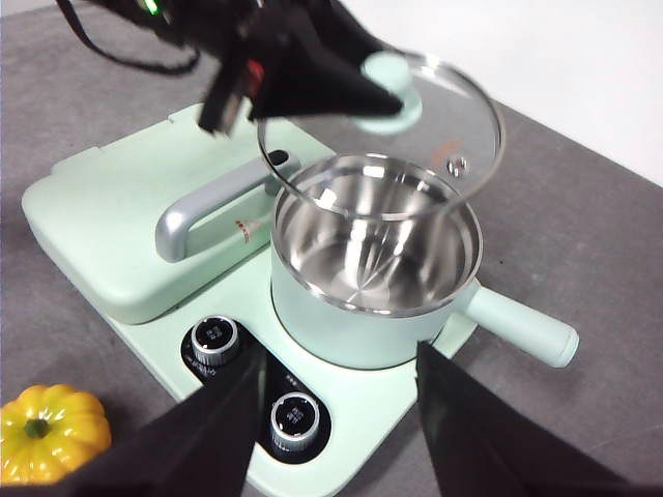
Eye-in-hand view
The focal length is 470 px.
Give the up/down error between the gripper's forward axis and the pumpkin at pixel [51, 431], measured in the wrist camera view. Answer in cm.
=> 15.5 down
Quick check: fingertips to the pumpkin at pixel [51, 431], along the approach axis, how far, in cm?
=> 14.2
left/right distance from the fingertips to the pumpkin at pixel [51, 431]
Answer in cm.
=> 19.2 left
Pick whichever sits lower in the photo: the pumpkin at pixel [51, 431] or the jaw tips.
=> the pumpkin at pixel [51, 431]
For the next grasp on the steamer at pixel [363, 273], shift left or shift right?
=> right
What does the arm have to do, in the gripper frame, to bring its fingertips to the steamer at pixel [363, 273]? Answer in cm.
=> 1.8 right, 8.3 down and 23.7 forward
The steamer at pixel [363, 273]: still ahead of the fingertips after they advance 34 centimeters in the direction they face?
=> no
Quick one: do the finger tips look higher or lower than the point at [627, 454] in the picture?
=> higher
